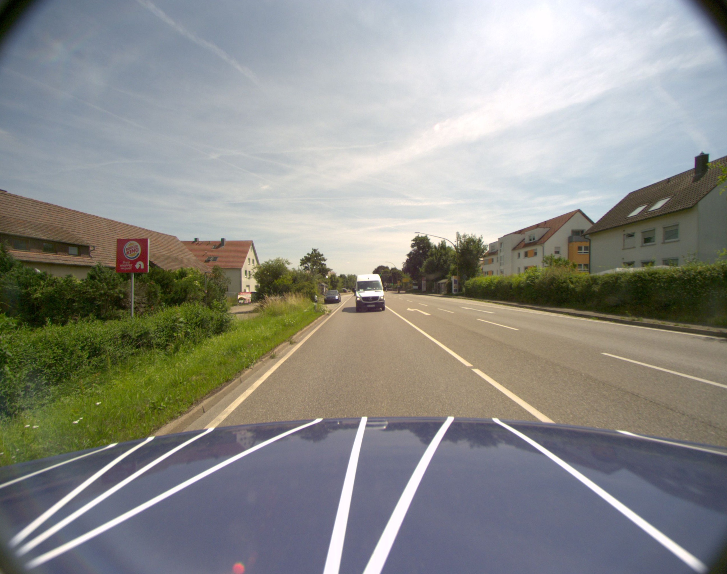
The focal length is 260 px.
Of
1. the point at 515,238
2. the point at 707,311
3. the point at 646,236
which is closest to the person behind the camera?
the point at 707,311

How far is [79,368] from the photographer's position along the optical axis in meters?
5.15

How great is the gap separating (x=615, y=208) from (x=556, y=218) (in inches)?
656

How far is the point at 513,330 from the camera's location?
900 cm

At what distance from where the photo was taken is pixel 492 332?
8723 millimetres

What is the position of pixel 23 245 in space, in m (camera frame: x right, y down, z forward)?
(-25.07, -3.22, 18.74)

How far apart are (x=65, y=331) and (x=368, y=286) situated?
15.7m

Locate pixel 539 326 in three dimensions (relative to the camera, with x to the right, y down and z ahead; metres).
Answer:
(6.80, 1.41, 9.93)

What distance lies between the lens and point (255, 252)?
54.6m

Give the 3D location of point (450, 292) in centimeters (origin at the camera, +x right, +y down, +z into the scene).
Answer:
(1437, 49, 4294)

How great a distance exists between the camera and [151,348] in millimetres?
7047

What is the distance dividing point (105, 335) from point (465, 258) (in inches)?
1523

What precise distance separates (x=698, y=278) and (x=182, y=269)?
37602 millimetres

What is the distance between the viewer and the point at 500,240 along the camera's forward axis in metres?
53.5

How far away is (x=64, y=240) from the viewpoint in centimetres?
2110

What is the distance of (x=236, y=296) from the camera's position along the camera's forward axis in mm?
39783

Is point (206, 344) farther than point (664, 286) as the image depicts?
No

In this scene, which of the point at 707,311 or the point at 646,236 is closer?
the point at 707,311

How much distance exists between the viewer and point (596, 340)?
7161 mm

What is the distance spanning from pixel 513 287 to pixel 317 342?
18545 millimetres

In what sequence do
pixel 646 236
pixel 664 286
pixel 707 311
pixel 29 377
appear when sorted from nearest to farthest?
1. pixel 29 377
2. pixel 707 311
3. pixel 664 286
4. pixel 646 236

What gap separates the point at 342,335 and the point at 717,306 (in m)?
11.6
